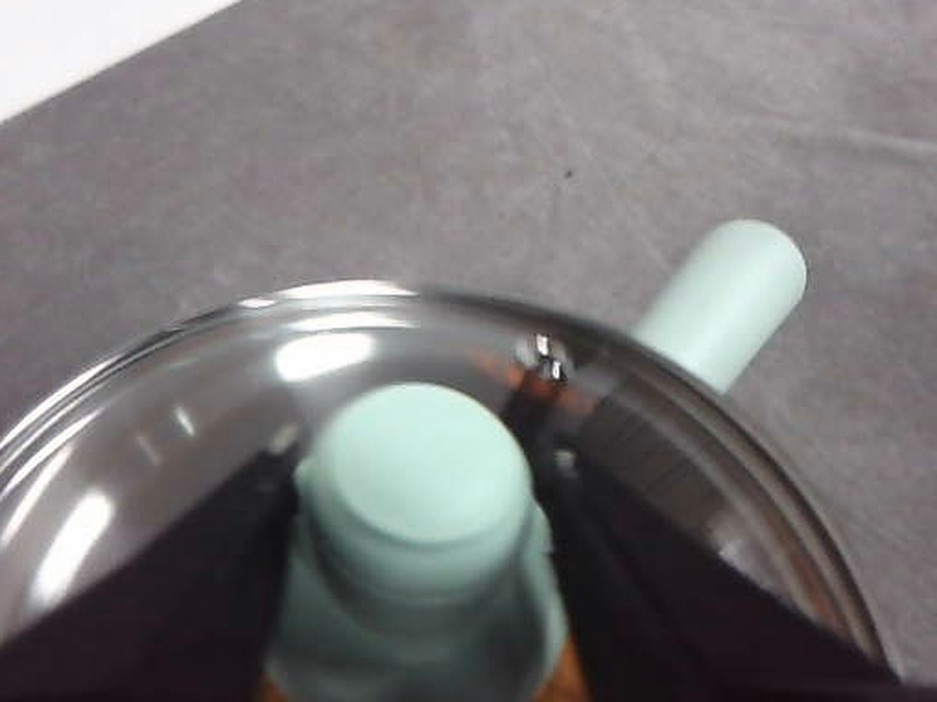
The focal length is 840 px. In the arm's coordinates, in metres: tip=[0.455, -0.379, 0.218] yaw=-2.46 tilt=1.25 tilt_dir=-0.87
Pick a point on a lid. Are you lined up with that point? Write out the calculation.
Lid: at (137, 439)
Spot straight below the gripper: (426, 461)
Error right in the image ≈ -0.060 m
Error up in the image ≈ 0.034 m
Image right, in the arm's axes = (cos(yaw), sin(yaw)) = (cos(-2.46), sin(-2.46)) = (-0.777, -0.630)
Image up, in the arm's axes = (-sin(yaw), cos(yaw)) = (0.630, -0.777)
Move = error right × image right + error up × image up = -0.060 × (-0.777, -0.630) + 0.034 × (0.630, -0.777) = (0.068, 0.011) m
New position = tip + move = (0.455, -0.379) + (0.068, 0.011) = (0.523, -0.368) m
Distance to move = √(0.068² + 0.011²) = 0.069 m
Lined up (within 0.02 m)? 0.069 ≥ 0.02, so no
